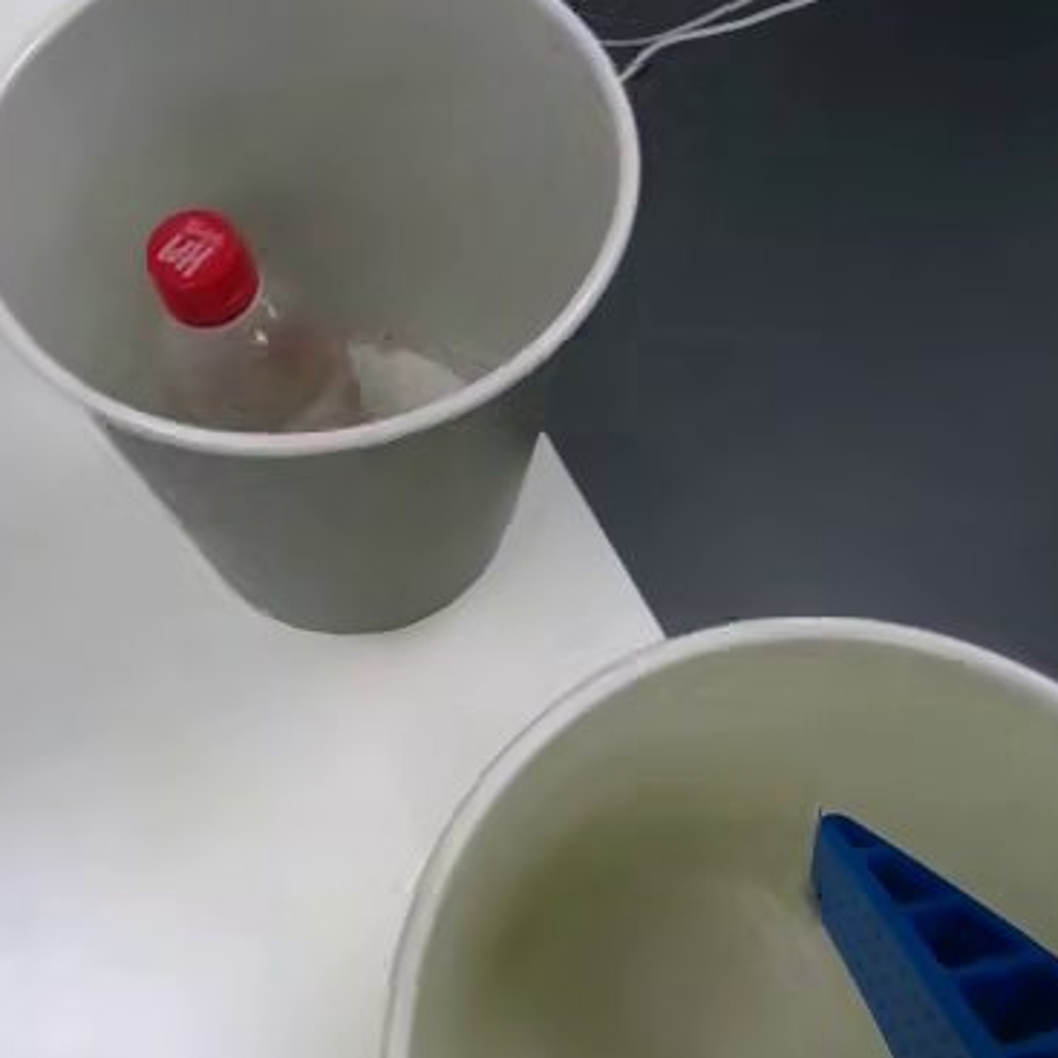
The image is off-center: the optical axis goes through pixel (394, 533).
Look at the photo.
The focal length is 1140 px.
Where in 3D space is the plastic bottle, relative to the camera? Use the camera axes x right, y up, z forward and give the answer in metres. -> (-0.054, 0.058, 0.353)
